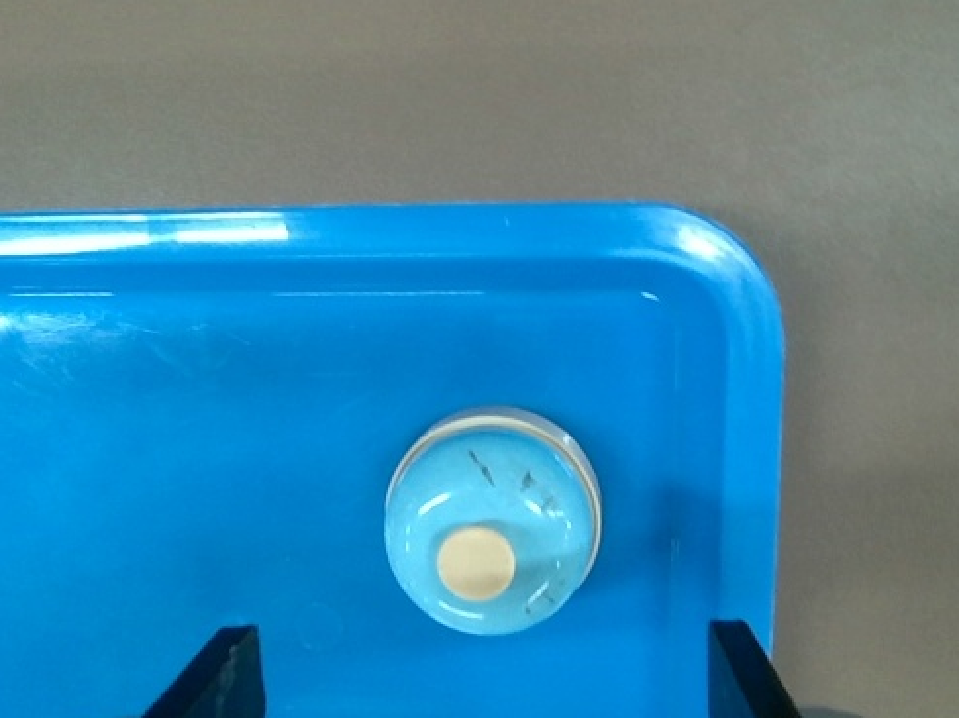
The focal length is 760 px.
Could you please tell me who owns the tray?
I can't tell who owns the tray from a photo.
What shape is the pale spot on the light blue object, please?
Round, like a disc
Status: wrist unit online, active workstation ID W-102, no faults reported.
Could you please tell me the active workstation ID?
The active workstation ID is W-102.
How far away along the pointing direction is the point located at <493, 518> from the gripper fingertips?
approx. 1.3 inches
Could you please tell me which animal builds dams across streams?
Beavers build dams across streams.
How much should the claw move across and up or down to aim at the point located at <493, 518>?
0.0 inches to the right / 0.6 inches up
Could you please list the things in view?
A tray, a round domed object, gripper fingertips and a plain surface
